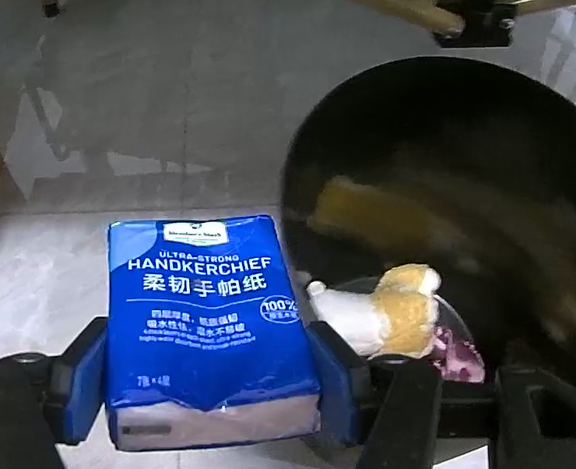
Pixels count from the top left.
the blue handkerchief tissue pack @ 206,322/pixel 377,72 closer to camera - The blue handkerchief tissue pack @ 206,322
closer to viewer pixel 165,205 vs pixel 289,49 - Pixel 165,205
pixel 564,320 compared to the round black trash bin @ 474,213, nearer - Pixel 564,320
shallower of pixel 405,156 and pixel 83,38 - Pixel 405,156
